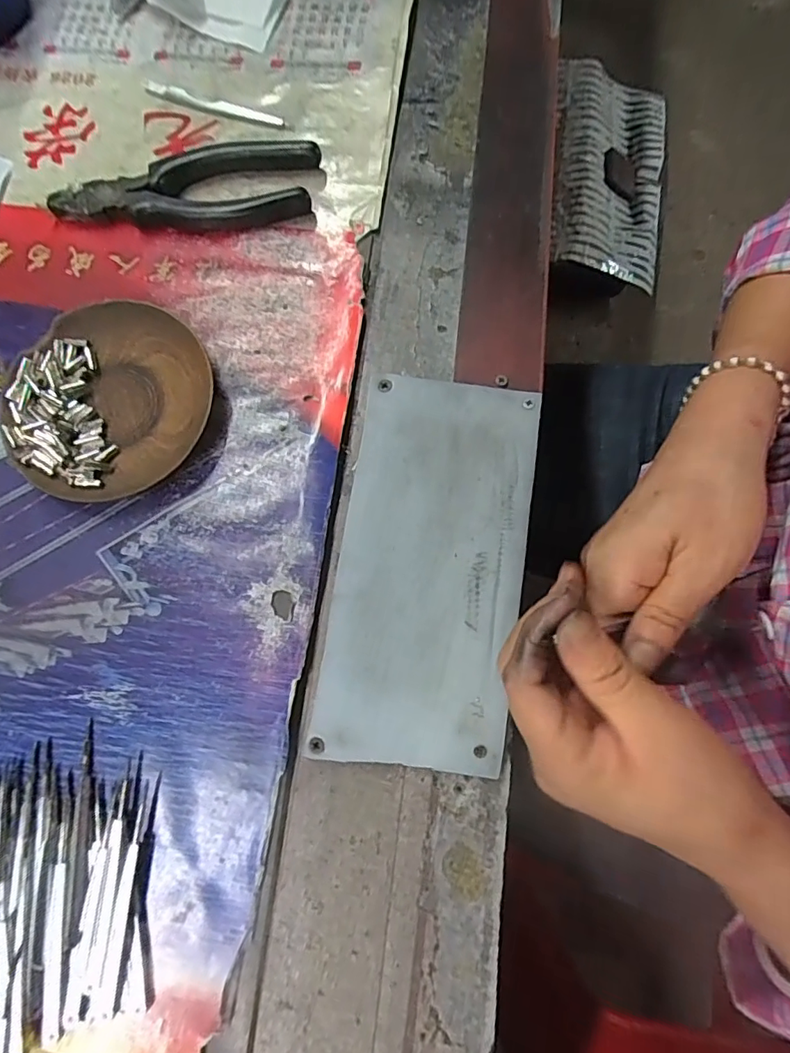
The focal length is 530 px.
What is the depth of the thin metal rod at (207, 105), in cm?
35.0
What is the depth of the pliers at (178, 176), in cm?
33.0
